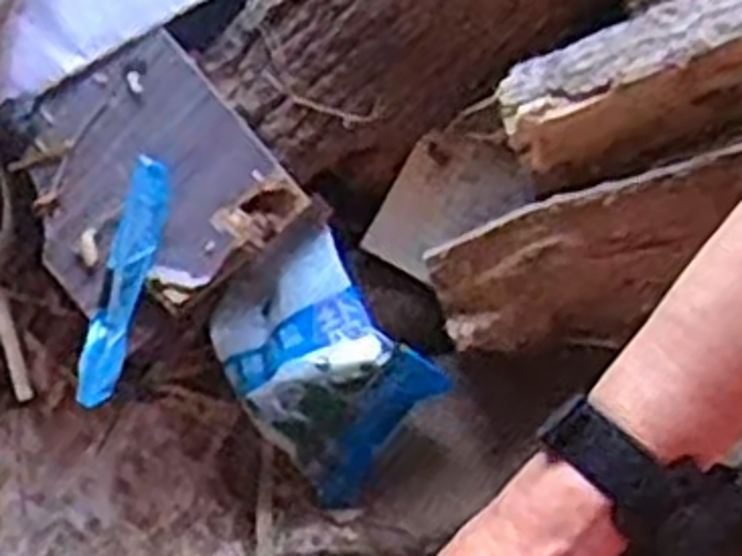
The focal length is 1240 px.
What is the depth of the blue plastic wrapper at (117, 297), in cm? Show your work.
Edge pixels: (160, 161), (85, 409)
Actual span ≈ 12.4 cm
Span in pixels = √((160 - 85)² + (409 - 161)²) = 259 px
Depth = focal length × actual span / span in pixels = 1240 × 12.4 / 259 = 59.4 cm
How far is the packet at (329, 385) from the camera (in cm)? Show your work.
Edge pixels: (244, 273), (387, 449)
Actual span ≈ 12.1 cm
Span in pixels = √((387 - 244)² + (449 - 273)²) = 227 px
Depth = focal length × actual span / span in pixels = 1240 × 12.1 / 227 = 66.1 cm
